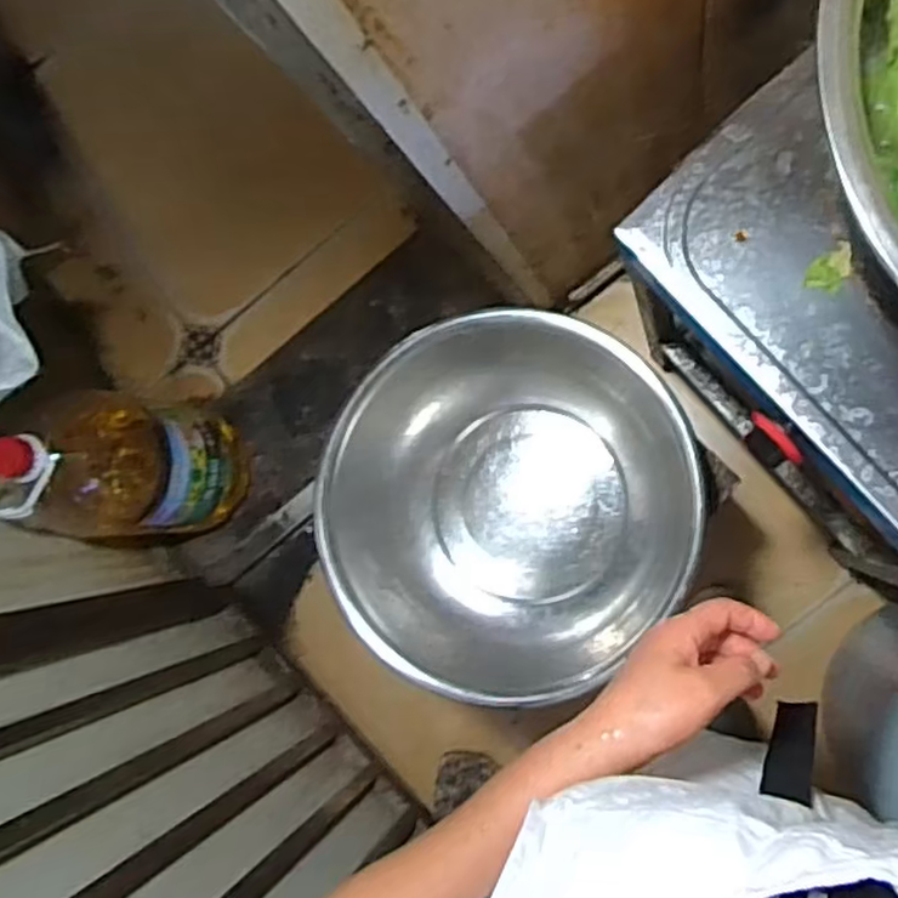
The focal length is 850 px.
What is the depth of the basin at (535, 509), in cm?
81.7
